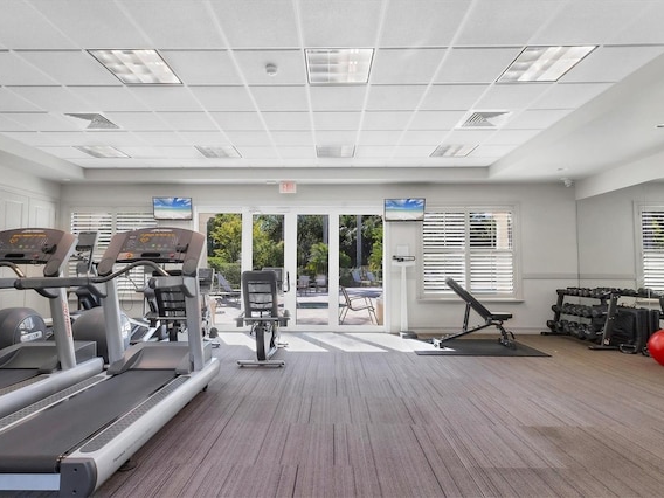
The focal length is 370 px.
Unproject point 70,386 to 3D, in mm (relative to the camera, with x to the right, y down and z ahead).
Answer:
(-2269, 1193, 3134)

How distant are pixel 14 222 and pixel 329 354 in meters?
5.58

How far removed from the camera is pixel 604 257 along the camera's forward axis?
6.61m

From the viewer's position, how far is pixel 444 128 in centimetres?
482

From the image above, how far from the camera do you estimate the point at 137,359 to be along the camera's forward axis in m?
3.54

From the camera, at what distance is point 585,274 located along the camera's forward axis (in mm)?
6939

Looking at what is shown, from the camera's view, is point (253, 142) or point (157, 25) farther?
point (253, 142)

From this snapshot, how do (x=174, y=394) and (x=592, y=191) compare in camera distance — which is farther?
(x=592, y=191)

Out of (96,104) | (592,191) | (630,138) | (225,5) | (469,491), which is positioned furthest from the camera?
(592,191)

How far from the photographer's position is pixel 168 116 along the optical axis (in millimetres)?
4400

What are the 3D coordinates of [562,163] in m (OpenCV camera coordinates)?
(3.62, -1.35, 5.86)

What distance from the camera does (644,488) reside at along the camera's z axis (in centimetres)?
217

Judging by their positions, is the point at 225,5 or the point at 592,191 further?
the point at 592,191

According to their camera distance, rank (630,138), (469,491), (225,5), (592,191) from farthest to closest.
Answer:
(592,191), (630,138), (225,5), (469,491)

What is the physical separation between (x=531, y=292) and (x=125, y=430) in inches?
278

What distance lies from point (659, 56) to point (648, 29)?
53 cm

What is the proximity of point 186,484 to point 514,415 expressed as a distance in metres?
2.62

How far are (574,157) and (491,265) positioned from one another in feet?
7.89

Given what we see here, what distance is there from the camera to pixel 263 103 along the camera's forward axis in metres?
4.09

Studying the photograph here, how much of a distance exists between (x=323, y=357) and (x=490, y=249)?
4088 mm

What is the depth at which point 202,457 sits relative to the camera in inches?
94.9

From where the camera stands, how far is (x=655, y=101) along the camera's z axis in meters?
3.78

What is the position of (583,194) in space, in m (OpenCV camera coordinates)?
(4.67, -1.01, 6.93)
